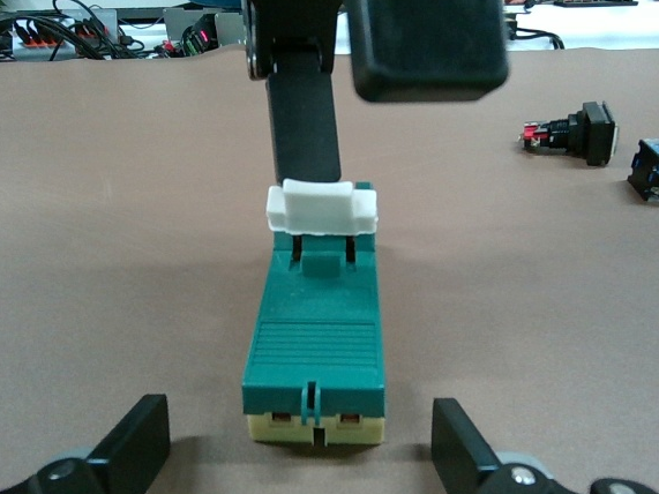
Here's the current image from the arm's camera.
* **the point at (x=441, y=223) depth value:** 26.3 cm
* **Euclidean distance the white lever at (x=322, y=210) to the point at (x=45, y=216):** 20.3 cm
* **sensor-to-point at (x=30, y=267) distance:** 23.3 cm
